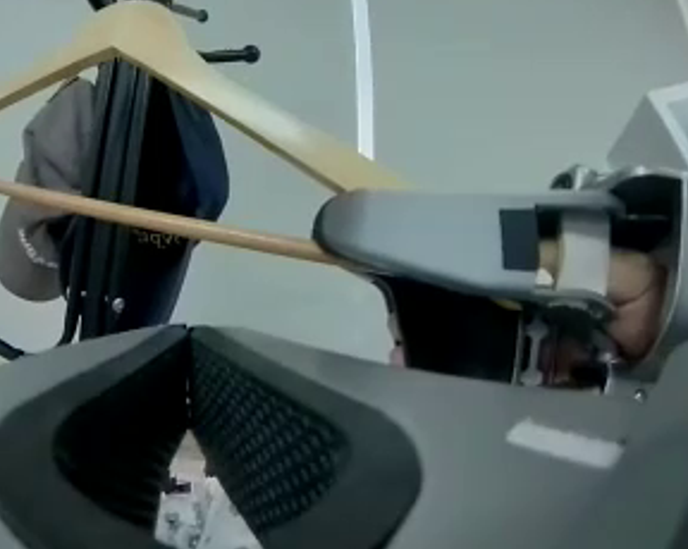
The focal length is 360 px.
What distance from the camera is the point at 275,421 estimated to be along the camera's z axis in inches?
3.45

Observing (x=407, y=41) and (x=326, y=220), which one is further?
(x=407, y=41)

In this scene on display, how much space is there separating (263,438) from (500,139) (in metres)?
1.016

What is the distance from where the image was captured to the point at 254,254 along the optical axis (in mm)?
765

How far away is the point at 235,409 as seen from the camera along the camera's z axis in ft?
0.324

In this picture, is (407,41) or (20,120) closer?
(20,120)

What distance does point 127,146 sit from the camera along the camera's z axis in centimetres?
25.5

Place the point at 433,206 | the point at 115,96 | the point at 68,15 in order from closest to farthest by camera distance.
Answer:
1. the point at 433,206
2. the point at 115,96
3. the point at 68,15

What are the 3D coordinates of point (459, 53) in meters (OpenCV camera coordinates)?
(0.346, -0.541, 0.884)

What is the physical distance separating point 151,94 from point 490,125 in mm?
892

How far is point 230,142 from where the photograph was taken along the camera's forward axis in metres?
0.719

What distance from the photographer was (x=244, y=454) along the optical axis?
0.326 ft

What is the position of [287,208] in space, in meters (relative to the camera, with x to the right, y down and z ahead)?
(-0.115, -0.137, 0.775)

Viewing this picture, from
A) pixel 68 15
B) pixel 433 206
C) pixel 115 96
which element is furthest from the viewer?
pixel 68 15

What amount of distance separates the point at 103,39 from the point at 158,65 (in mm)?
52

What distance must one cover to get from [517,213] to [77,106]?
1.179 feet

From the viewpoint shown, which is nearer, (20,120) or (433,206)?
(433,206)

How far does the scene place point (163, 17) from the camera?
6.38 inches

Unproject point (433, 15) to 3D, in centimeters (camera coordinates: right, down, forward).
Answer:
(29.4, -65.0, 85.4)

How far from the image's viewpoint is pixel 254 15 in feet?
2.305

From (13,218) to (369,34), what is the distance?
87.3 centimetres

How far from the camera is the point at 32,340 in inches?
25.20

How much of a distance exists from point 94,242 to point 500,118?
994 millimetres
